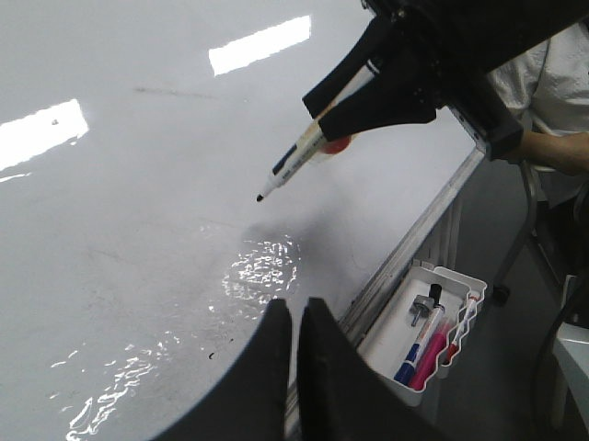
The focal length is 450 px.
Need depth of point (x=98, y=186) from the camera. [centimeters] 30.1 centimeters
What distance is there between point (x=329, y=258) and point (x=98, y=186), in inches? 7.8 inches
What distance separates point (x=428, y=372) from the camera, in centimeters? 52.1 centimeters
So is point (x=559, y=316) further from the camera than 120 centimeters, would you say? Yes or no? no
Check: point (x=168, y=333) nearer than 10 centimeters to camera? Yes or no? no
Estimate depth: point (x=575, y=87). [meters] 1.033 meters
